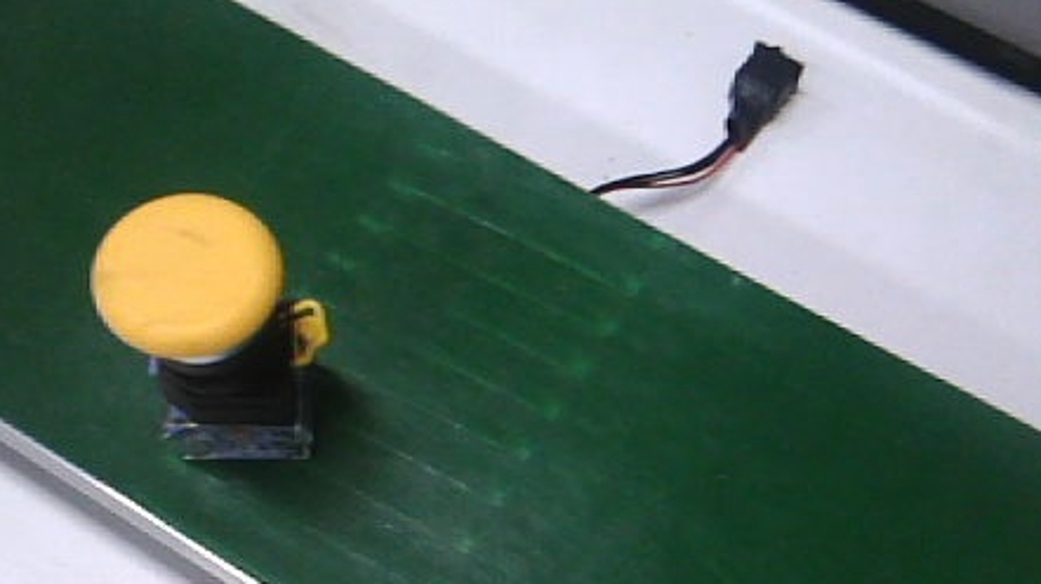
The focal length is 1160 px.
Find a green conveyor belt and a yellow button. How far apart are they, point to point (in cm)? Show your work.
Green conveyor belt: at (608, 493), depth ≈ 30.2 cm
Yellow button: at (191, 262), depth ≈ 22.8 cm
Gap in the image plane ≈ 10.0 cm
Depth gap = 30.2 − 22.8 = 7.4 cm
Total distance = √(gap in the image plane² + depth gap²) = √(10.0² + 7.4²) = 12.4 cm
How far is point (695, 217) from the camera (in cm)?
41.5
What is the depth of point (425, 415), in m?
0.309
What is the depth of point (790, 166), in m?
0.427
